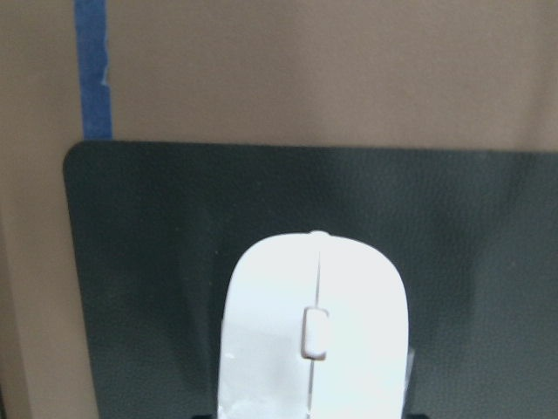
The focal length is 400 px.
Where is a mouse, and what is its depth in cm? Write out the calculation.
Position in the image: (315, 326)
Edge pixels: (221, 325), (407, 325)
Apparent size = 407 − 221 = 186 px
True size ≈ 5.3 cm
Depth = focal length × true size / apparent size = 400 × 5.3 / 186 = 11.4 cm
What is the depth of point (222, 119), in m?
0.13
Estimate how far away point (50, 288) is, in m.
0.15
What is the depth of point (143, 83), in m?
0.13
